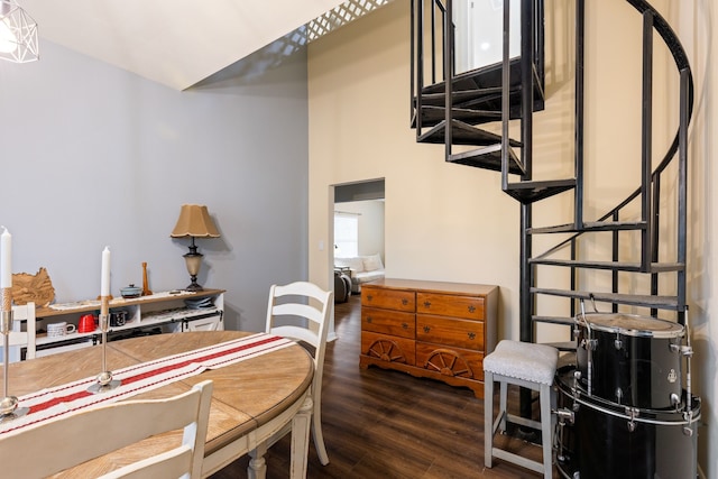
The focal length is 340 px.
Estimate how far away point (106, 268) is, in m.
1.149
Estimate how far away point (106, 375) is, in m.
1.166
